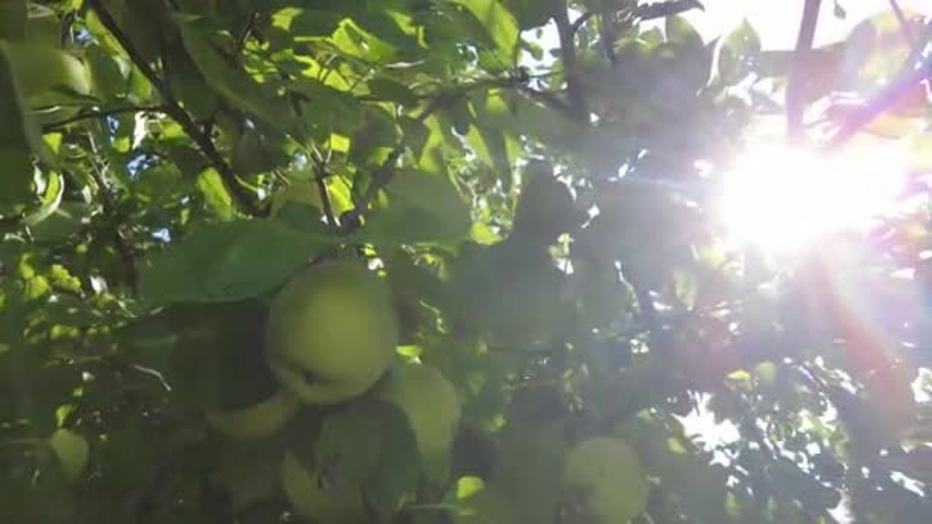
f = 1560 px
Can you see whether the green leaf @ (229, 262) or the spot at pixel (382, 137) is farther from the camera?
The spot at pixel (382, 137) is further away.
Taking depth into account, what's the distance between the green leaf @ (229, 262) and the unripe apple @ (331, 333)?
The distance is about 8.8 cm.
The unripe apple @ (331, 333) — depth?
The unripe apple @ (331, 333) sits about 72.0 cm away.
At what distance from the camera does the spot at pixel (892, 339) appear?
It's about 91.3 cm away.
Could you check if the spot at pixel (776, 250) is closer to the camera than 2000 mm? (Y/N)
Y
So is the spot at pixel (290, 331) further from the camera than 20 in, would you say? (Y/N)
Y
